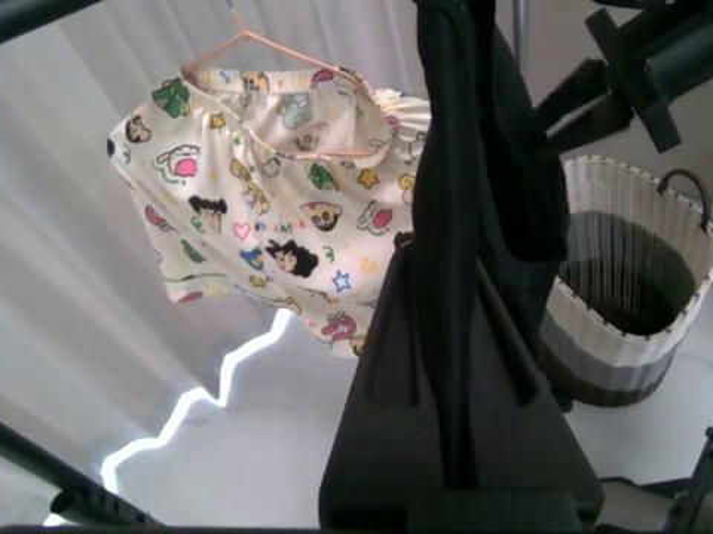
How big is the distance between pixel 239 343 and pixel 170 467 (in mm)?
405

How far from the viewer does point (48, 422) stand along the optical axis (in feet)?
4.24

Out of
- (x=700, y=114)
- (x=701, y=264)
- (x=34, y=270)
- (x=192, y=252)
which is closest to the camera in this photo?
(x=192, y=252)

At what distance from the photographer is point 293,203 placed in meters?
0.57

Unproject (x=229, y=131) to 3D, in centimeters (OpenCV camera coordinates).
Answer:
(-13.4, -14.5, 52.6)

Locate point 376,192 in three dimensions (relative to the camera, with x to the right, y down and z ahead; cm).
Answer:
(2.3, -8.2, 53.4)

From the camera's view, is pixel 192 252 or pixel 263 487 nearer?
pixel 192 252

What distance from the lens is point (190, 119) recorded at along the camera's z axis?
529 mm

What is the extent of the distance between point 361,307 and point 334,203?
0.17 metres

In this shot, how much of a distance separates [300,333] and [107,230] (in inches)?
25.30

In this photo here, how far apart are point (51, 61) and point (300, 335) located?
37.61 inches

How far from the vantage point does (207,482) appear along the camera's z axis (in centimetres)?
131.3

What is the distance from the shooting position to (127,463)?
4.577 feet

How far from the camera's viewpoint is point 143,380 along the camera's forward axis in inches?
56.85

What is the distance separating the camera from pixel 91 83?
1026 mm

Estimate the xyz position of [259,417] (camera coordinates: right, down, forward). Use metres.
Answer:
(-0.276, 0.434, 1.410)

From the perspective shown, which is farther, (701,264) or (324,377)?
(324,377)

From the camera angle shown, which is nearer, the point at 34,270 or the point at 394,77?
the point at 34,270

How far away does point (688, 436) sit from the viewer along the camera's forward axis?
108.1 centimetres

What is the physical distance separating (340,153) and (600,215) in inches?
37.18

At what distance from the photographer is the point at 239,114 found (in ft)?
1.73

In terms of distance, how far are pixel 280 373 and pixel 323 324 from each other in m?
0.84

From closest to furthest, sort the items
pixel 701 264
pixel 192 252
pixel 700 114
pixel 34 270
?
pixel 192 252
pixel 701 264
pixel 34 270
pixel 700 114
